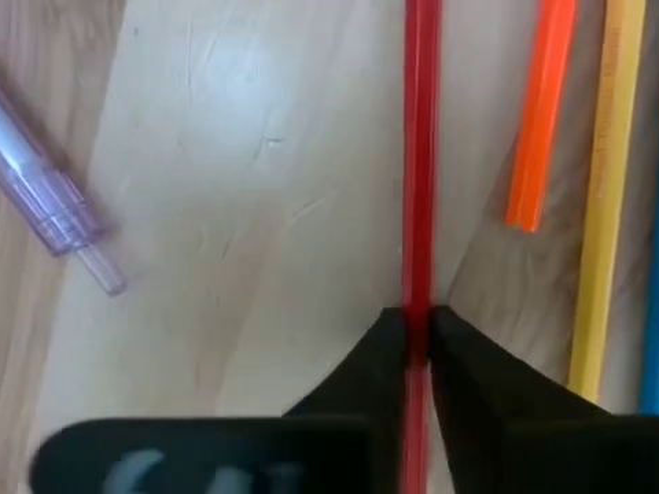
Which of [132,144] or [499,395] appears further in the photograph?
[132,144]

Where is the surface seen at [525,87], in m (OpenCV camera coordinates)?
(0.037, -0.030, 0.081)

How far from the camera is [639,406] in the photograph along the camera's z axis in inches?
3.73

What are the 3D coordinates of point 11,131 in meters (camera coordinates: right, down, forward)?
(-0.061, -0.022, 0.092)

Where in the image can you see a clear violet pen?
[13, 151]

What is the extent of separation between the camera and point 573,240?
0.087m

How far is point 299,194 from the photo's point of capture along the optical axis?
9.1 centimetres

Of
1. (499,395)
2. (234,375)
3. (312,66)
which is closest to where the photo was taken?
(499,395)

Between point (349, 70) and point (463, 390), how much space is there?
61mm

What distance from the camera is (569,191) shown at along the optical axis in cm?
8.5

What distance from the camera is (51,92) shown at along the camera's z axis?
9.1cm

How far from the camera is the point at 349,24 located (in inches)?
3.21

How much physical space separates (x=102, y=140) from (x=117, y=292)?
0.107 ft

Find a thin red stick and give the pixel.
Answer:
(419,163)

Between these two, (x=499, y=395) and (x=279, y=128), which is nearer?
(x=499, y=395)

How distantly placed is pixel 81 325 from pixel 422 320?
76 millimetres

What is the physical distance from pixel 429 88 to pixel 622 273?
0.184 feet

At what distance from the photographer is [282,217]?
93 mm

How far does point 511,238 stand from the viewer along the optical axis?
0.089 m
